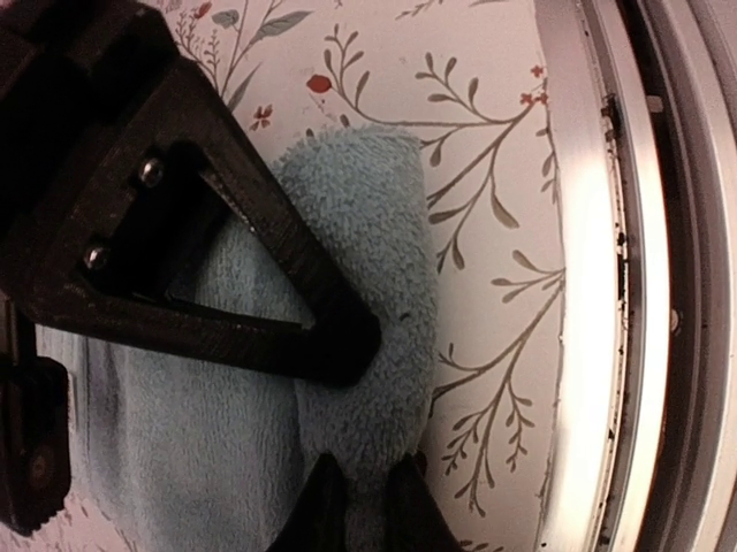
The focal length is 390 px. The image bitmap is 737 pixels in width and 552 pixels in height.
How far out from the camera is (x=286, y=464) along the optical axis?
98mm

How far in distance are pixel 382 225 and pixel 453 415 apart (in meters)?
0.05

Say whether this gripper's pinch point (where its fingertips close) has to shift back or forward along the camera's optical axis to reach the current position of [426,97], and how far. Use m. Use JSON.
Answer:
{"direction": "forward", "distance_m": 0.019}

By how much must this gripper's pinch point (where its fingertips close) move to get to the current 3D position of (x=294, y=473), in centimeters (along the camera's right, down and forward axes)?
(-2.0, 0.4, 0.4)

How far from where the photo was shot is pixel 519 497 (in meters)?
0.09

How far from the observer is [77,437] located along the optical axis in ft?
0.48

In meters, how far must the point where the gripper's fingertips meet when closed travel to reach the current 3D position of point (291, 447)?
0.02

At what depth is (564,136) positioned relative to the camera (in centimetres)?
9.6

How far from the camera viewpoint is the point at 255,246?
107 mm

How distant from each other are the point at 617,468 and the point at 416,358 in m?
0.07

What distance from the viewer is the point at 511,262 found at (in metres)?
0.10

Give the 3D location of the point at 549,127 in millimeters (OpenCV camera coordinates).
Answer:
(52, -41, 97)

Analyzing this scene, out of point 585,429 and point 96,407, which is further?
point 96,407

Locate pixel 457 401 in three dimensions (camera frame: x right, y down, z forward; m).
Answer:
(0.025, 0.035, 0.099)

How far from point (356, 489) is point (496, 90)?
0.11 meters

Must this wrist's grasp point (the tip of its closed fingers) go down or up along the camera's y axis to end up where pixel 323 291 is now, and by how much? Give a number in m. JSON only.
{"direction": "up", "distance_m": 0.047}

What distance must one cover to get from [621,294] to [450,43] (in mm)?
93

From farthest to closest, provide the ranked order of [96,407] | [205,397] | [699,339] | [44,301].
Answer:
1. [96,407]
2. [205,397]
3. [699,339]
4. [44,301]

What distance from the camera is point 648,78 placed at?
0.300ft

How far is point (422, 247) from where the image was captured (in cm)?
9.4

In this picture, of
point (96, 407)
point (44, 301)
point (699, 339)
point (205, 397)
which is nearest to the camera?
point (44, 301)

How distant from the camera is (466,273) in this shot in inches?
4.04

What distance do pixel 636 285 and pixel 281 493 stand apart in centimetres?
11.4

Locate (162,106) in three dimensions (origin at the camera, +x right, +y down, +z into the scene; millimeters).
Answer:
(-41, -33, 67)

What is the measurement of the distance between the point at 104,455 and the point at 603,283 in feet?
0.66

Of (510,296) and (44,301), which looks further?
(510,296)

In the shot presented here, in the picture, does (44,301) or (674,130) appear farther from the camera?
(674,130)
